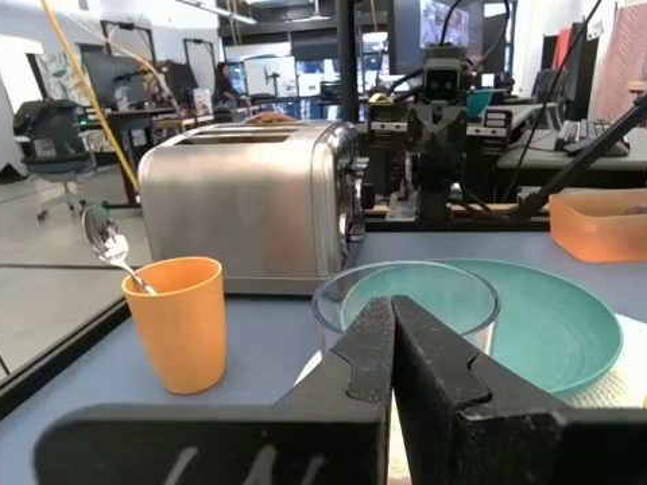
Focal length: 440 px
Report the depth value at the point at x=271, y=345.
17.6in
what is distance of the spoon at pixel x=109, y=245 to the camera
14.6in
Along the viewing direction, how far away is the point at x=138, y=257?
129.9in
how far is it the spoon at pixel x=109, y=245 to the point at x=161, y=348
3.7in
